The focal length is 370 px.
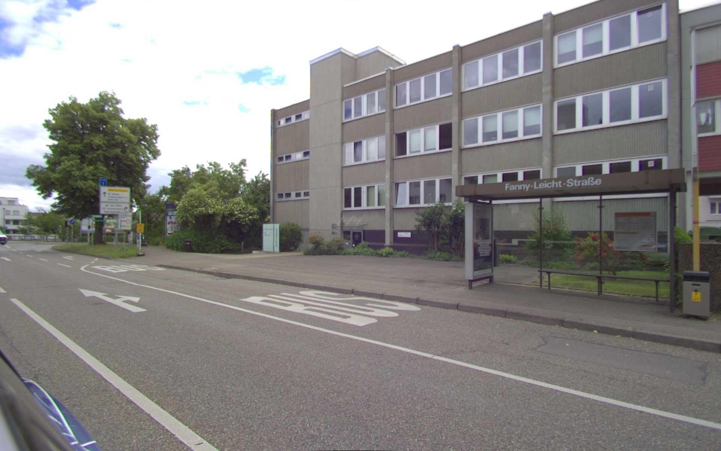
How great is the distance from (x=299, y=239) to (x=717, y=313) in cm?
2229

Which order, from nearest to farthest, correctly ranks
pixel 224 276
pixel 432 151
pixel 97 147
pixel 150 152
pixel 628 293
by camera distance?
pixel 628 293 < pixel 224 276 < pixel 432 151 < pixel 97 147 < pixel 150 152

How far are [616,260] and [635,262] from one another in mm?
765

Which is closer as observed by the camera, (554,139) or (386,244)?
(554,139)

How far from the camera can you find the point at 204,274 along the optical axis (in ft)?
52.4

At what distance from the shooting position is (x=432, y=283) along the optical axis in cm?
1109

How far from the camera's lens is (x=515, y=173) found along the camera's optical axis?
19.9 meters

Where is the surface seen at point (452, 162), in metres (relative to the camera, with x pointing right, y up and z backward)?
(5.70, 3.50, -21.95)

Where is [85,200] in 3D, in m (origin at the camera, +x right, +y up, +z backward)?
(-23.20, 1.97, -32.30)

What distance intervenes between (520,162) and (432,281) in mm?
11301

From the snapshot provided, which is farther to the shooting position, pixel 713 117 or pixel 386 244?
pixel 386 244

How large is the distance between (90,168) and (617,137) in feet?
130

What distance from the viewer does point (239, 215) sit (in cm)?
3031

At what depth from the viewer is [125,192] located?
37022mm

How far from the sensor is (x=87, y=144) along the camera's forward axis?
3449 centimetres

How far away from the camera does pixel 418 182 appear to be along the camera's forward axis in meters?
23.8

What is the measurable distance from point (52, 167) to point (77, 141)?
3.19m

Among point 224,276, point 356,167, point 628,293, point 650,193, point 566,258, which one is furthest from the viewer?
point 356,167

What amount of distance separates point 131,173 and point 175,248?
13.0 metres

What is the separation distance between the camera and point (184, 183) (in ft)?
104

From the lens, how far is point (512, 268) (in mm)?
17274

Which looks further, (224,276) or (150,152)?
(150,152)

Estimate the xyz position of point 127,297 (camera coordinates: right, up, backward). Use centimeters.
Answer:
(-623, -194, -1029)
